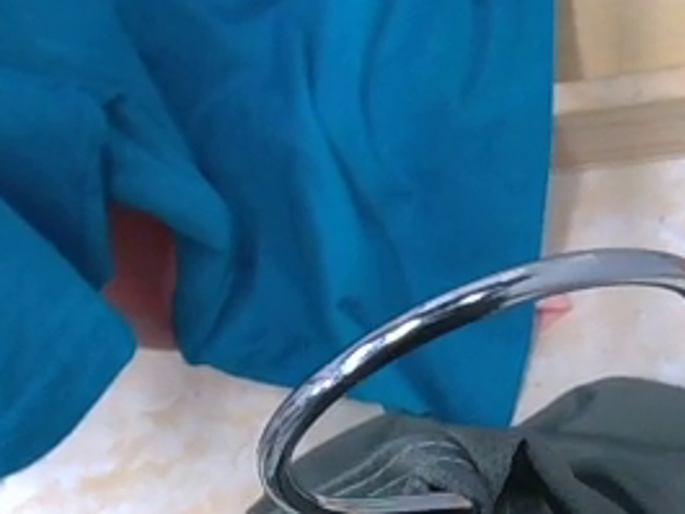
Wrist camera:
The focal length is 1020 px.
Along the viewing direction, how far away is pixel (102,388)? (Unit: centimetres) Roughly is fine.
Roughly 32 centimeters
what is distance of pixel (89,37) to the camera
(Unit: centimetres) Roughly is fine.
Roughly 44 centimeters
What is the direct line distance between pixel (102,388) and pixel (89,37)? (Unit: centimetres) Roughly is fine.
Roughly 17 centimeters
Depth of pixel (277,153) from the viewer? (Unit: centimetres) Roughly is fine.
Roughly 47 centimeters
distance from pixel (277,153) to pixel (520,401)? (Unit: centimetres) Roughly is fine.
Roughly 16 centimeters
What is the depth value of pixel (285,362)? (Unit: centimetres) Roughly is fine.
Roughly 49 centimeters
